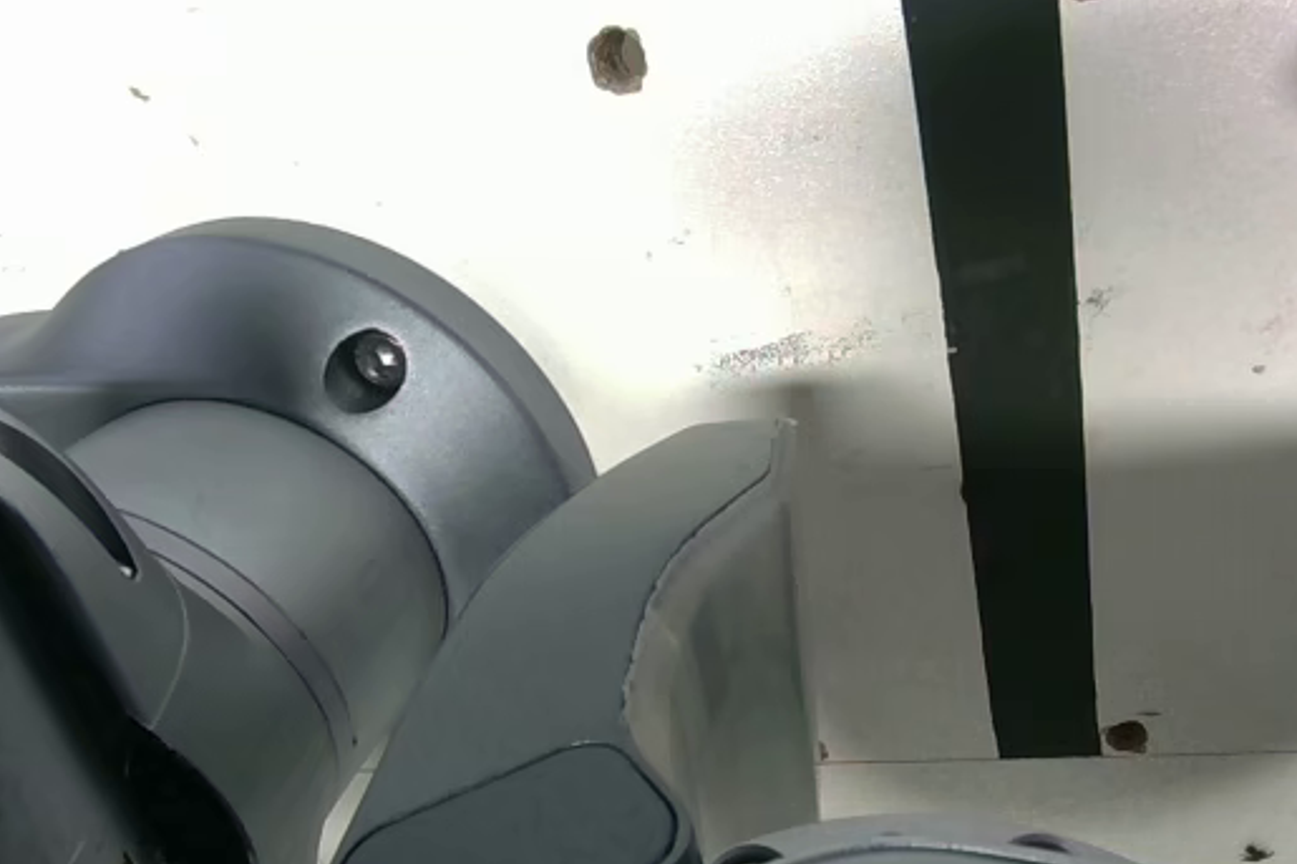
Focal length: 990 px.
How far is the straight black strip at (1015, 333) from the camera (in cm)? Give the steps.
Real span ≈ 1.9 cm
Endpoints: (947, 338), (1075, 330)
Apparent span = √((1075 - 947)² + (338 - 330)²) = 128 px
Depth = focal length × real span / apparent span = 990 × 1.9 / 128 = 14.7 cm
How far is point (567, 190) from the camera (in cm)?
15.0
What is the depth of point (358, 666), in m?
0.144
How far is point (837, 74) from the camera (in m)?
0.136
